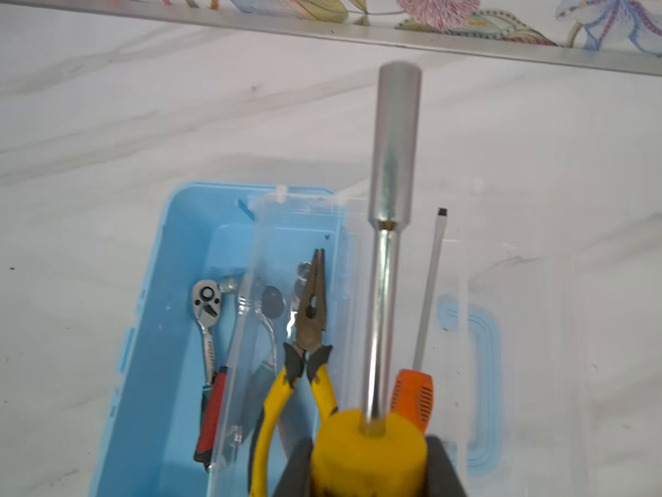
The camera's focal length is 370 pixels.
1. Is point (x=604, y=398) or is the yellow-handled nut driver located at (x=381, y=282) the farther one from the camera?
point (x=604, y=398)
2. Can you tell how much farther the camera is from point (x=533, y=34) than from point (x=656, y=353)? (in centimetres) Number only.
12.3
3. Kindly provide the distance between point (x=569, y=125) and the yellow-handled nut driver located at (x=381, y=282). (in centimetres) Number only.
38.4
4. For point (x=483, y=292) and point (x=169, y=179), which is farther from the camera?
point (x=169, y=179)
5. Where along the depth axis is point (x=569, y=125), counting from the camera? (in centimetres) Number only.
35.7
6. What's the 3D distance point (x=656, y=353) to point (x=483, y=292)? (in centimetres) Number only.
14.6
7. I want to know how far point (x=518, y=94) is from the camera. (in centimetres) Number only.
37.8
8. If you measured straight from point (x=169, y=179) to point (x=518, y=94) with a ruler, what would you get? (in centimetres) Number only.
38.7
